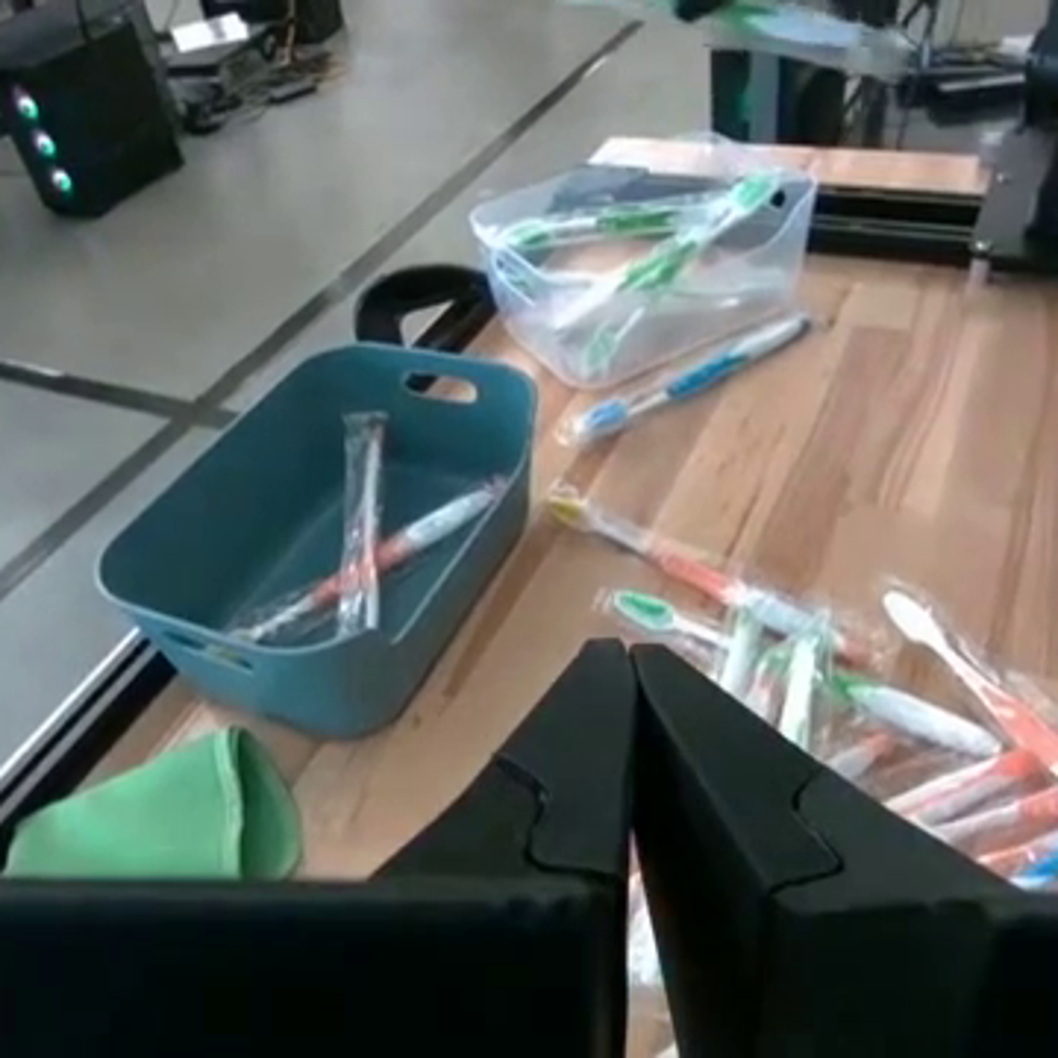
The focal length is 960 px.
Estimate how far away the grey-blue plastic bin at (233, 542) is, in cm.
46.2
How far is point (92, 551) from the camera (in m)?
1.91
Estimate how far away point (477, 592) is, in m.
0.47
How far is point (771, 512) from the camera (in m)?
0.50
